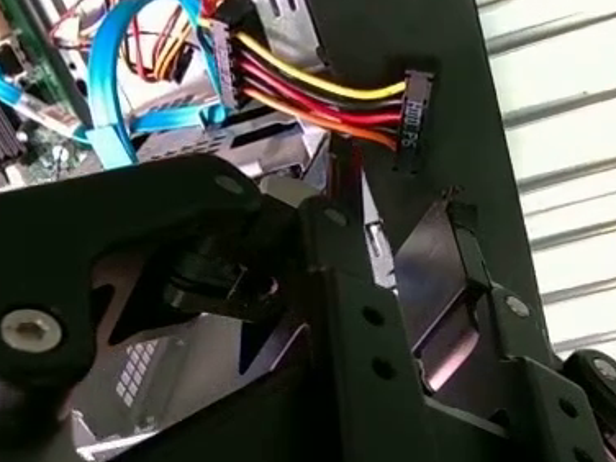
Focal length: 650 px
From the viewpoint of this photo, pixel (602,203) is 35.8 centimetres away.
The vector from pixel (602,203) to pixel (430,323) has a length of 27.3 centimetres.
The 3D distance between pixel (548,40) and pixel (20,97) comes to 24.7 centimetres.
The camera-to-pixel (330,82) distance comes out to 15.6 centimetres.
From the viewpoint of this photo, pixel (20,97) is 28.5 centimetres away.
